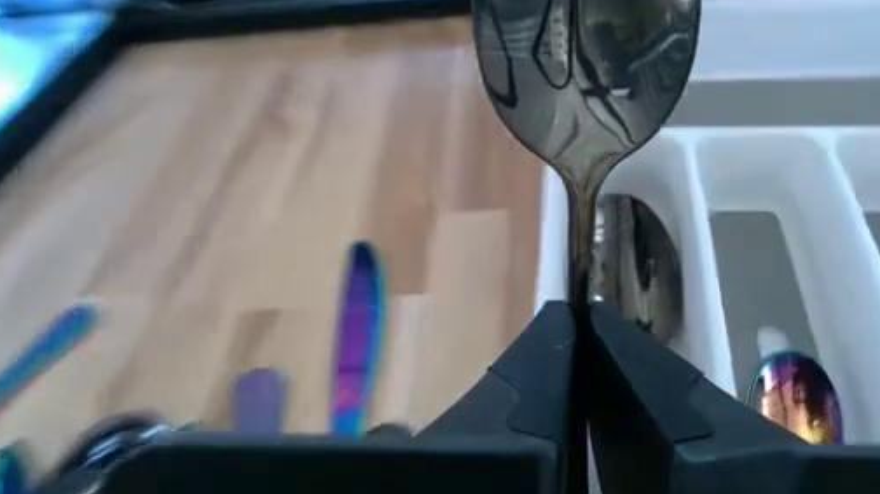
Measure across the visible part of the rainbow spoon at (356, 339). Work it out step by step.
Real span ~ 2.1 cm
Edges: (336, 336), (381, 344)
Apparent span = sqrt((381 - 336)**2 + (344 - 336)**2) = 46 px
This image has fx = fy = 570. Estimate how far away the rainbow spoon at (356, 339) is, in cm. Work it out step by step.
Depth = focal length * real span / apparent span = 570 * 2.1 / 46 = 26.0 cm
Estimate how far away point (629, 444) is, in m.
0.071
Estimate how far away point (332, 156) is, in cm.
34.2
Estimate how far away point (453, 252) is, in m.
0.282
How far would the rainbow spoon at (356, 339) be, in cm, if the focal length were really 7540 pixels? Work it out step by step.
Depth = focal length * real span / apparent span = 7540 * 2.1 / 46 = 344.2 cm
